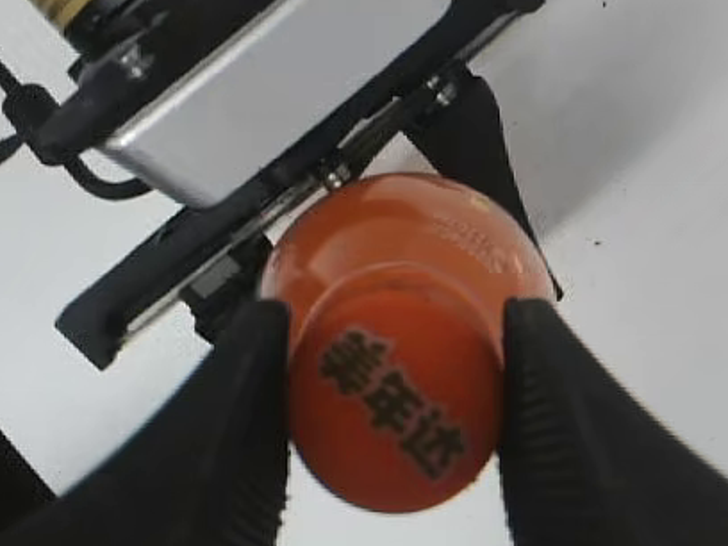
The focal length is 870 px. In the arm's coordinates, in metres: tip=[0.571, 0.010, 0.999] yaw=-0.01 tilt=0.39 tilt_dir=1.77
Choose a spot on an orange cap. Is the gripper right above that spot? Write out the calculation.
Orange cap: at (389, 389)
Spot straight below the gripper: (399, 368)
Offset right in the image ≈ 0.000 m
Offset up in the image ≈ 0.001 m
Image right, in the arm's axes = (cos(yaw), sin(yaw)) = (cos(-0.01), sin(-0.01)) = (1.000, -0.010)
Image up, in the arm's axes = (-sin(yaw), cos(yaw)) = (0.010, 1.000)
Move = offset right · image right + offset up · image up = 0.000 · (1.000, -0.010) + 0.001 · (0.010, 1.000) = (0.000, 0.001) m
New position = tip + move = (0.571, 0.010) + (0.000, 0.001) = (0.571, 0.011) m
Length of the move = √(0.000² + 0.001²) = 0.001 m
Lined up (within 0.02 m)? 0.001 < 0.02, so yes
